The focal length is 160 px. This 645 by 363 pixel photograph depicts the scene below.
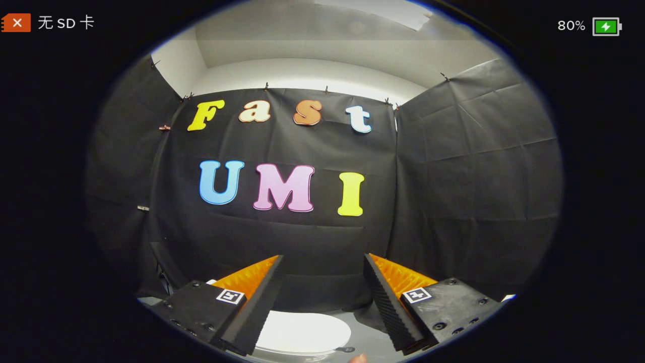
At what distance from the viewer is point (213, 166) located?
0.867m

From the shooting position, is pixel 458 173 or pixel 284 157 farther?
pixel 284 157

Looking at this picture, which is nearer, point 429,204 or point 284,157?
point 429,204

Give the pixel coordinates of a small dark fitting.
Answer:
[346,349]

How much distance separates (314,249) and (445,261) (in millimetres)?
752

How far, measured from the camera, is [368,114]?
113.0 cm

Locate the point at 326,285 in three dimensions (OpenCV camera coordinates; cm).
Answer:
(-0.1, 70.5, 88.1)

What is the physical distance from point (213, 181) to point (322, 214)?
0.716 m

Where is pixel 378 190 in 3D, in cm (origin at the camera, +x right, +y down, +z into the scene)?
(33.5, 1.9, 104.4)

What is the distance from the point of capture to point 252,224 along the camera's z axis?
0.857 meters

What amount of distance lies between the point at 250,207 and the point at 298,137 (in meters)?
0.591

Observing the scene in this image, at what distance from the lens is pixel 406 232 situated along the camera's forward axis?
3.056 feet

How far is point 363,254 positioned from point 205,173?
46.22 inches

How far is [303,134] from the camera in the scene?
1.039m

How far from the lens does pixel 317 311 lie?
2.741 feet

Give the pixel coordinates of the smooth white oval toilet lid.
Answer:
(302, 333)

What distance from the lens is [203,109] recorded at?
91.8cm

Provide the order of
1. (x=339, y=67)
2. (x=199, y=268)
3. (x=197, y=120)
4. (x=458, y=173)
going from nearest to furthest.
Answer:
(x=458, y=173)
(x=199, y=268)
(x=197, y=120)
(x=339, y=67)

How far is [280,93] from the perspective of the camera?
1.080 metres
